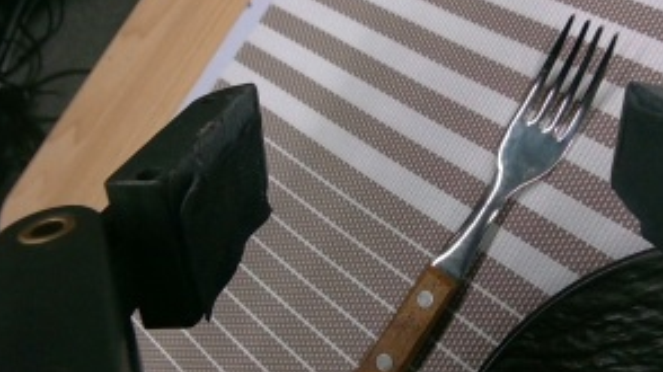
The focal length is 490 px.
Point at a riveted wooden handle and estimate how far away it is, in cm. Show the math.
Location: (384, 366)
Edges: (384, 330), (418, 352)
Span in the image = √((418 − 384)² + (352 − 330)²) = 40 px
True span ≈ 1.4 cm
Distance = focal length × true span / span in the image = 490 × 1.4 / 40 = 17.1 cm
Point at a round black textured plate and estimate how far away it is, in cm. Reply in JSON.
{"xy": [619, 341], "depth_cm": 14.7}
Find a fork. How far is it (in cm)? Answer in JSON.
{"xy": [551, 118], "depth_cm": 18.8}
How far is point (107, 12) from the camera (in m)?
1.344
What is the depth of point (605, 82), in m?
0.186
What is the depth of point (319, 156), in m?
0.216
